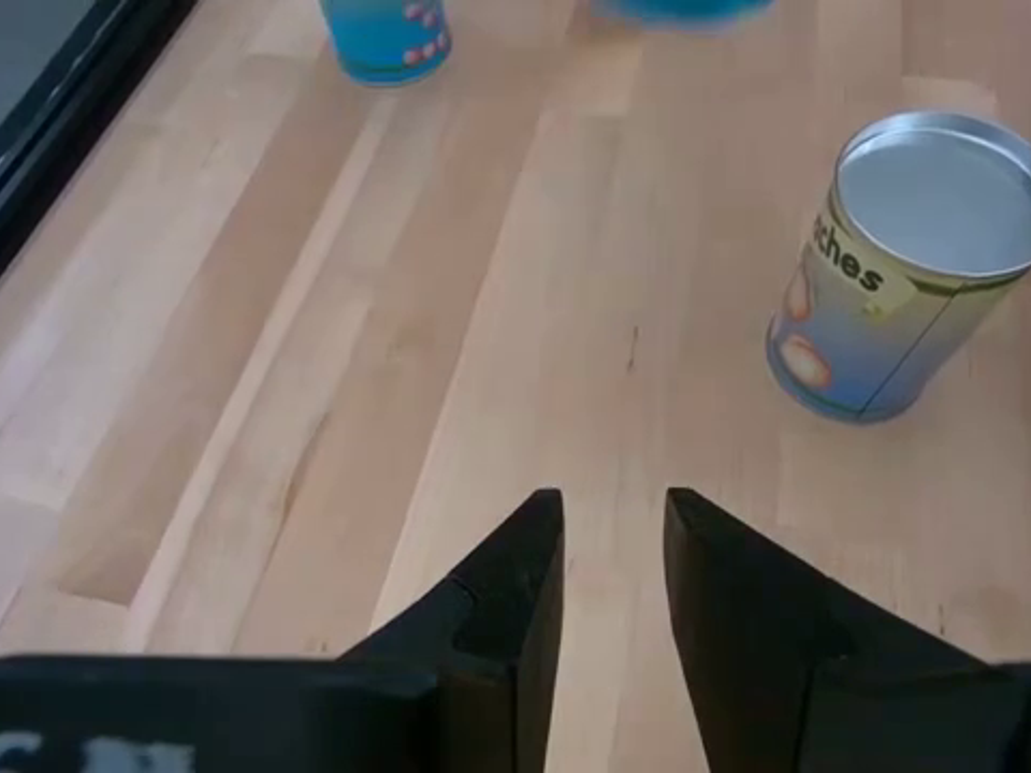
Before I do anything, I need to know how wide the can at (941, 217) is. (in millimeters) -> about 63 mm
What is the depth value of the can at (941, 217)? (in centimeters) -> about 20.8 cm
